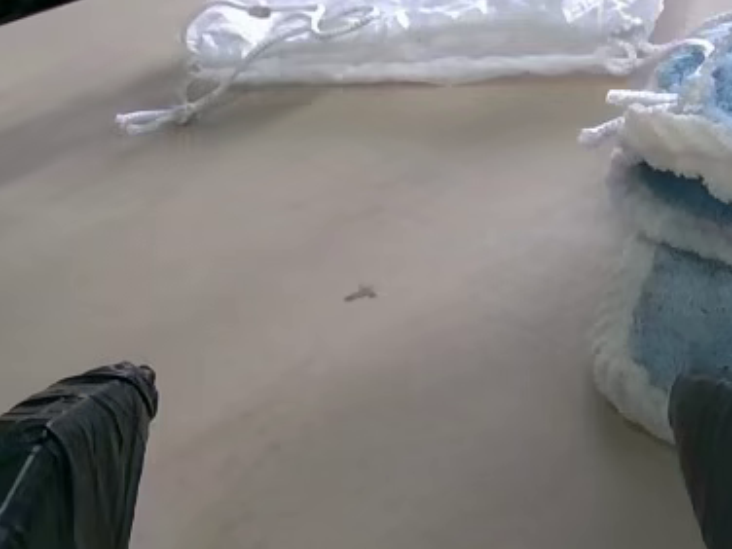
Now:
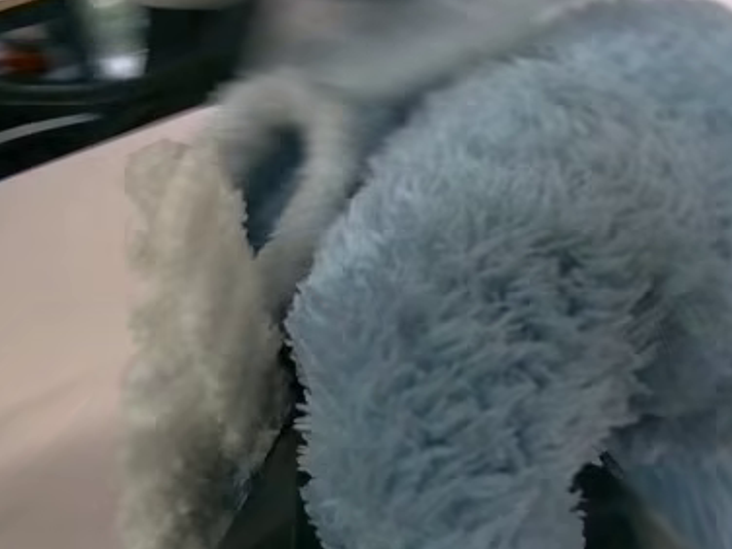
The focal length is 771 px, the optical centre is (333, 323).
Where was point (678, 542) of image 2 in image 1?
on the gripper
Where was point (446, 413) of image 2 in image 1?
out of view
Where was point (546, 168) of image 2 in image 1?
out of view
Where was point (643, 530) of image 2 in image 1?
on the gripper
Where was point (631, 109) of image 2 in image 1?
out of view
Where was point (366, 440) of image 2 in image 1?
out of view
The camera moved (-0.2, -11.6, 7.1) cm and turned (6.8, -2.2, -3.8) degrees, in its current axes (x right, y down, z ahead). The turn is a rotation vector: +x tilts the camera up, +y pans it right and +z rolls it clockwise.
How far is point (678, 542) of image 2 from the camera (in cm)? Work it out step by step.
Same point in image 1: it moves with the camera, so can't triangulate
Estimated depth ≈ 6.3 cm
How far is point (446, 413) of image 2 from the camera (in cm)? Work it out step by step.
Same point in image 1: out of view, so can't triangulate
Estimated depth ≈ 6.2 cm
